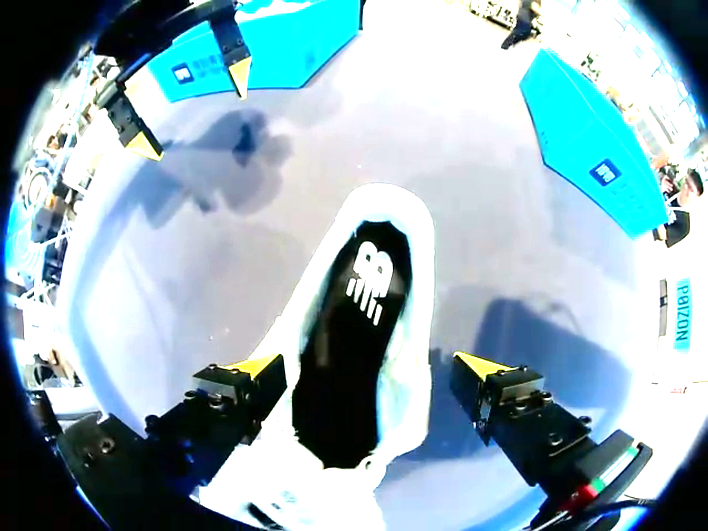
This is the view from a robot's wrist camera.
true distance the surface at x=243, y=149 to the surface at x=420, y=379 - 31.1 cm
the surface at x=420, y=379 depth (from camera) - 10.7 cm
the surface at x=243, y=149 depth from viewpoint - 23.7 cm
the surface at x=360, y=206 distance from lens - 10.5 cm
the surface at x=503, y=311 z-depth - 21.7 cm
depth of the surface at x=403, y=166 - 24.3 cm
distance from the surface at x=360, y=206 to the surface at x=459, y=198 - 17.9 cm
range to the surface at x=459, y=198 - 24.0 cm
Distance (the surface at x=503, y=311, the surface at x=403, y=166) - 19.5 cm
